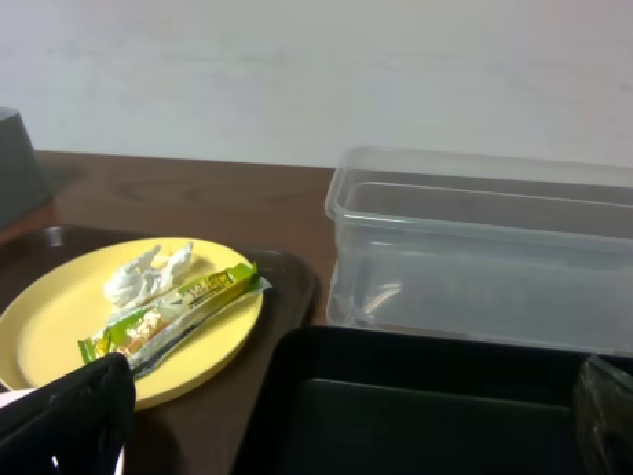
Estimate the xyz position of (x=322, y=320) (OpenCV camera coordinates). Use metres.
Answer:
(0.006, 0.066, 0.357)

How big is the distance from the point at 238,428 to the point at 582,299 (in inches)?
11.63

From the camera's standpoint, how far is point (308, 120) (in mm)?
593

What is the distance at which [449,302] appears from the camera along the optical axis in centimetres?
35.6

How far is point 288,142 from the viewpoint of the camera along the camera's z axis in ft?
2.015

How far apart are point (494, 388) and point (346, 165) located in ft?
0.661

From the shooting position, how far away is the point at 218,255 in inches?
16.00

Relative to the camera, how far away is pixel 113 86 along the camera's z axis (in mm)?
611

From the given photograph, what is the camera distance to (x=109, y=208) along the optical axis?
0.525 metres

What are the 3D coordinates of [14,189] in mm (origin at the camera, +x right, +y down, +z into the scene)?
(-327, -53, 504)

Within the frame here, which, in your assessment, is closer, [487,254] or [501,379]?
[501,379]

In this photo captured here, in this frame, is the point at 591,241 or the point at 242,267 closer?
the point at 591,241

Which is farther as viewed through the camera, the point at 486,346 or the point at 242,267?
the point at 242,267

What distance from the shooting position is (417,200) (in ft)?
1.346

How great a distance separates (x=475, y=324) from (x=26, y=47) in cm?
64.8

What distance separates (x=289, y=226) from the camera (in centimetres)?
48.9

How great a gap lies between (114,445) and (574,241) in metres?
0.293

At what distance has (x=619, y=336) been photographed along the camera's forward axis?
317mm

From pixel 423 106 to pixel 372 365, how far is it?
37.9 centimetres

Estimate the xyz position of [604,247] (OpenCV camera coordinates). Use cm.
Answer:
(19.9, 0.7, 29.3)

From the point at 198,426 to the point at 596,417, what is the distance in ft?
0.804

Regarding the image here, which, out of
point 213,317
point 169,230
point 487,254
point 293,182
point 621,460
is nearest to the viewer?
point 621,460

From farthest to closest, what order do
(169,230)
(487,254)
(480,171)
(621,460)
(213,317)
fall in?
(169,230)
(480,171)
(213,317)
(487,254)
(621,460)
